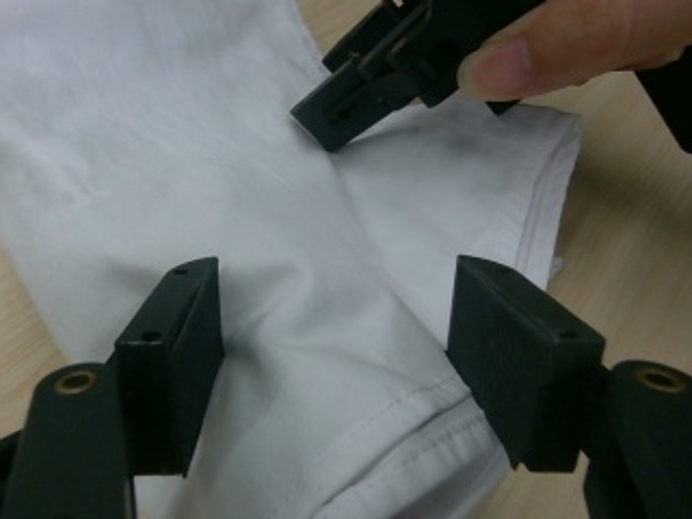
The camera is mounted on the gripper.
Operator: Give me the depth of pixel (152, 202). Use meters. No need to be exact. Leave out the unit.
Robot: 0.15
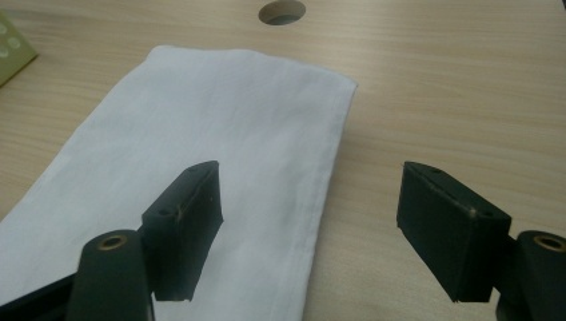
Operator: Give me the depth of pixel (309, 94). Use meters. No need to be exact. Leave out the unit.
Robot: 0.17
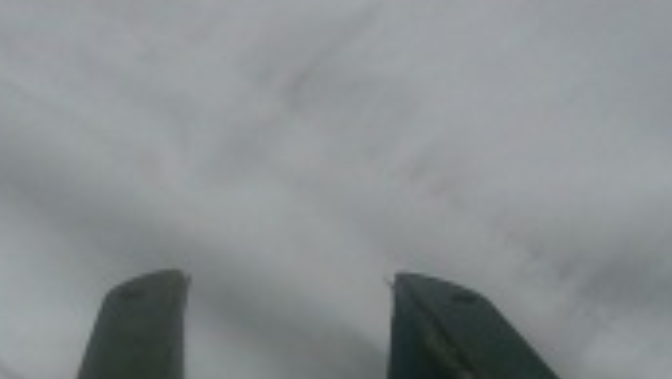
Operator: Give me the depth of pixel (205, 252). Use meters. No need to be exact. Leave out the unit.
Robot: 0.14
